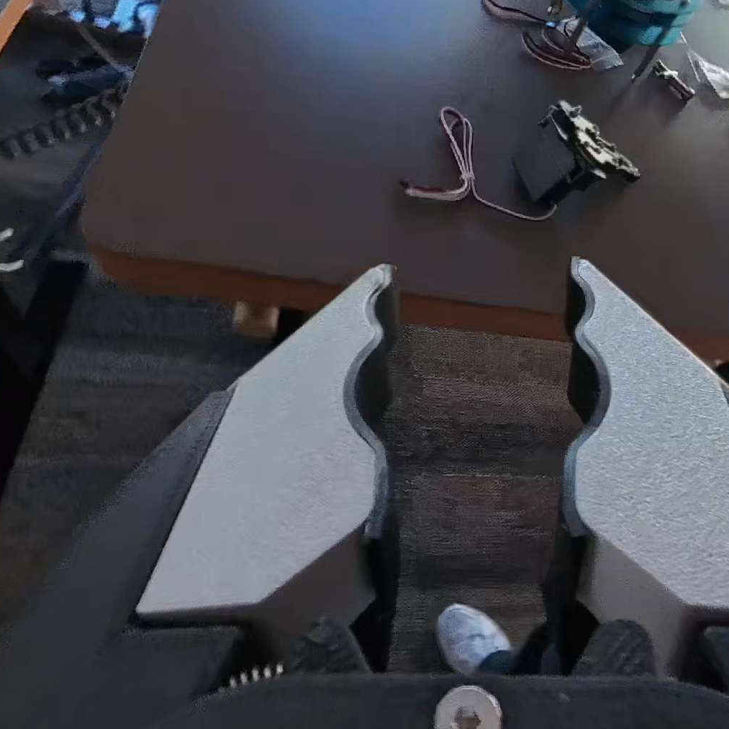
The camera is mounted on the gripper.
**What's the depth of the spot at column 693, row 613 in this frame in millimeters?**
Approximately 58 mm

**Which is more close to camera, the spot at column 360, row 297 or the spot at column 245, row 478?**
The spot at column 245, row 478

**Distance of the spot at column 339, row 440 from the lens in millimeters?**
Approximately 88 mm

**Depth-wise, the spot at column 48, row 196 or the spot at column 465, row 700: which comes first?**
The spot at column 465, row 700

